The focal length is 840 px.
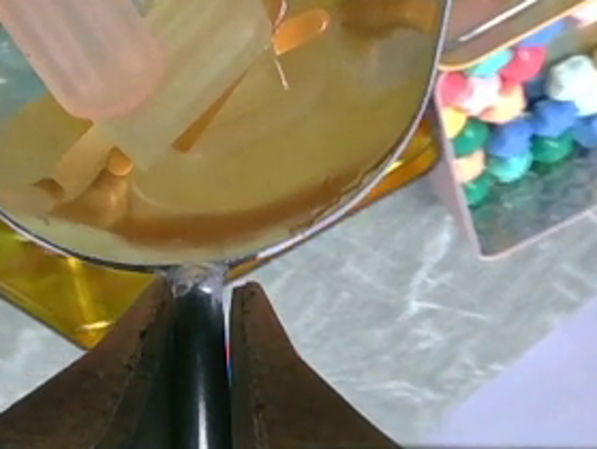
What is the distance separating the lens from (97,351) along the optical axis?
0.345 feet

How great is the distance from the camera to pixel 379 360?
0.629m

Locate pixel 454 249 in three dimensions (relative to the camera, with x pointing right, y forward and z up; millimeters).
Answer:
(96, 535, -15)

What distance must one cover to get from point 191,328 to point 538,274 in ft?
1.741

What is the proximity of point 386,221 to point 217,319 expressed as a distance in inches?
14.00

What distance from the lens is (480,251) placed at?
437mm

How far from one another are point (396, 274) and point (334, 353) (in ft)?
0.299

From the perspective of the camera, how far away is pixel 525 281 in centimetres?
61.7

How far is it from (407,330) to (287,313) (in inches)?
4.98

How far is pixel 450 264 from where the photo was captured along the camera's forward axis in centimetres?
54.9

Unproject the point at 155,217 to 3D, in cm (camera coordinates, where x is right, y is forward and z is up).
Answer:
(-2.0, 11.8, 0.1)

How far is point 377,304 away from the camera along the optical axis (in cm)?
55.6

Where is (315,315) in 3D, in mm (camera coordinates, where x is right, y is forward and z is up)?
(10, 533, -56)

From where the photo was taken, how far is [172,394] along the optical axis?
0.114 metres

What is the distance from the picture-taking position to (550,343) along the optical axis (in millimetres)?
743

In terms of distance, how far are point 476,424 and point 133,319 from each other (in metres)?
0.714

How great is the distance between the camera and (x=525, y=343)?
0.725 m

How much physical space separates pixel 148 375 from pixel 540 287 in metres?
0.575
